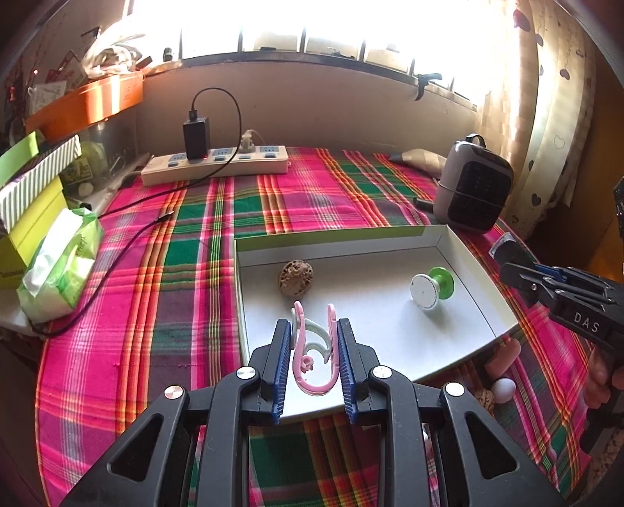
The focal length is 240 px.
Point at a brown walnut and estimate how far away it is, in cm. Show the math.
Pixel: (295, 274)
Edges: (288, 298), (302, 260)
Apparent size = sqrt((302 - 288)^2 + (298 - 260)^2) = 40 px
Actual size: about 3.2 cm
Distance = focal length * actual size / apparent size = 240 * 3.2 / 40 = 19.2 cm
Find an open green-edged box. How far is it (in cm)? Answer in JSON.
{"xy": [332, 237], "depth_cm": 22.4}
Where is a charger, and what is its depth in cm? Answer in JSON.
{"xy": [197, 138], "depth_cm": 31.4}
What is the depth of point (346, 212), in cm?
30.8
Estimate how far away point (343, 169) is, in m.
0.417
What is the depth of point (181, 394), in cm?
6.2
